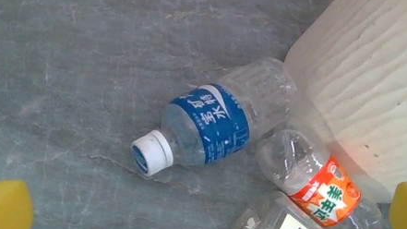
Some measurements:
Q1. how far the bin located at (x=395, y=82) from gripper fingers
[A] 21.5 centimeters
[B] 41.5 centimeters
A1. [A] 21.5 centimeters

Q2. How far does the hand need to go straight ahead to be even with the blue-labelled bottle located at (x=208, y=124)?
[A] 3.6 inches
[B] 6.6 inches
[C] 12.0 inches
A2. [B] 6.6 inches

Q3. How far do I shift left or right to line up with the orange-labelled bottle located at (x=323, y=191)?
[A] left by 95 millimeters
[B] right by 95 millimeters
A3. [B] right by 95 millimeters

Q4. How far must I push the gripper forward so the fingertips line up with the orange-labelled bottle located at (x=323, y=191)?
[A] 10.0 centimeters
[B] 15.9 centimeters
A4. [B] 15.9 centimeters

